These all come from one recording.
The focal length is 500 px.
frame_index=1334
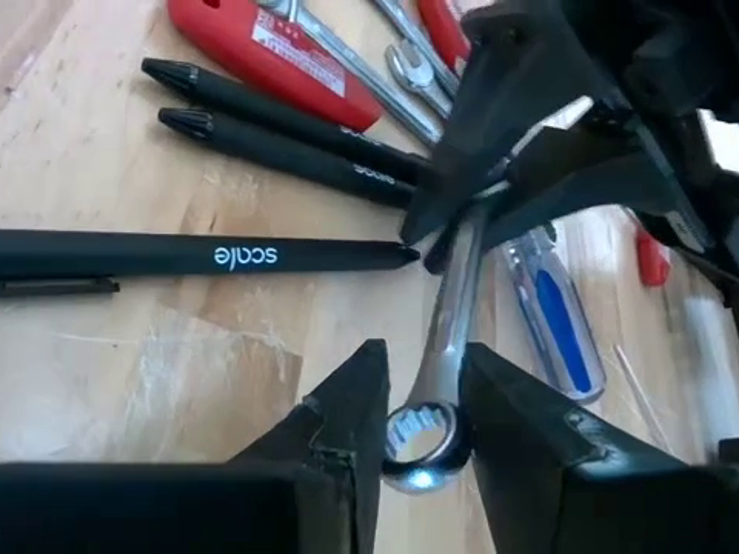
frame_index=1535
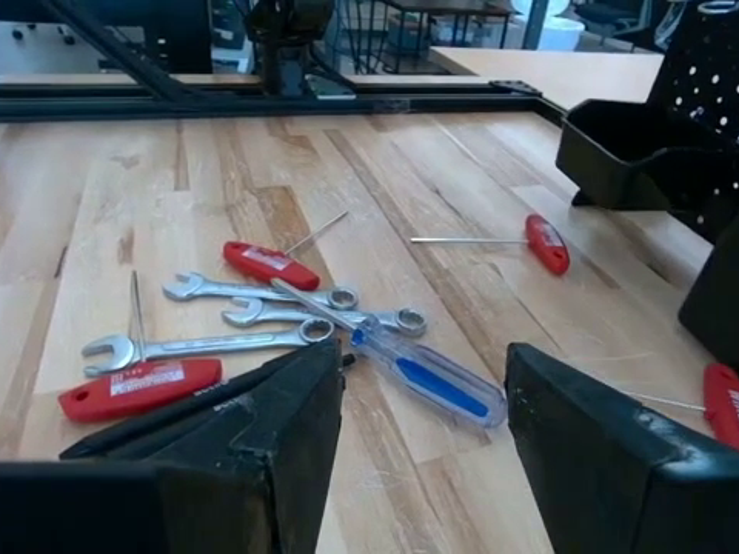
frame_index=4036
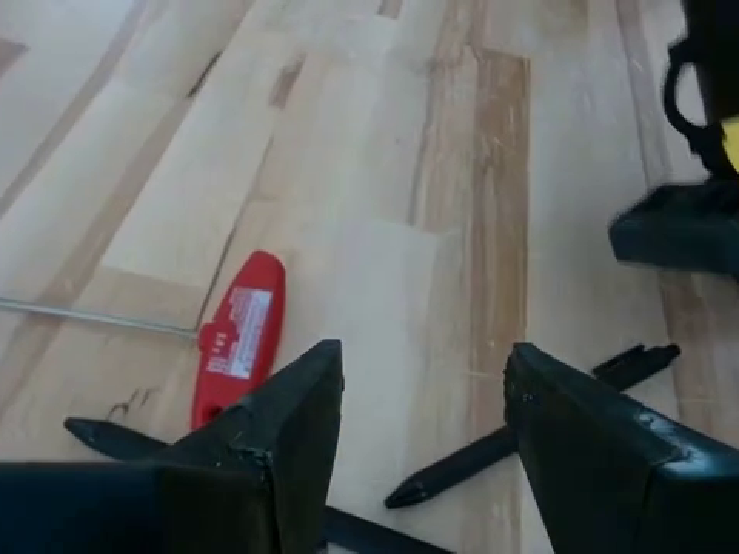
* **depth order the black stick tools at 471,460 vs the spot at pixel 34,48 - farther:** The spot at pixel 34,48
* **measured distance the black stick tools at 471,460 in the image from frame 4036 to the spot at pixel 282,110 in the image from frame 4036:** 8 in
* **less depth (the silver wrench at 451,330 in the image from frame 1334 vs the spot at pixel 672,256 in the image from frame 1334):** The silver wrench at 451,330 in the image from frame 1334
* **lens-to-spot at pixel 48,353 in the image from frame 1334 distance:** 4 in
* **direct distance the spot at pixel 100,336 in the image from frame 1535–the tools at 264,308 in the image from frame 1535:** 4 in
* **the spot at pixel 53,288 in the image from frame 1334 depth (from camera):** 4 in
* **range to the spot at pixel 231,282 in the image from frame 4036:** 8 in
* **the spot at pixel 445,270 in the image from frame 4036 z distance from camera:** 9 in
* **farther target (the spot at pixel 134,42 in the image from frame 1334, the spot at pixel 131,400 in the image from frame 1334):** The spot at pixel 134,42 in the image from frame 1334
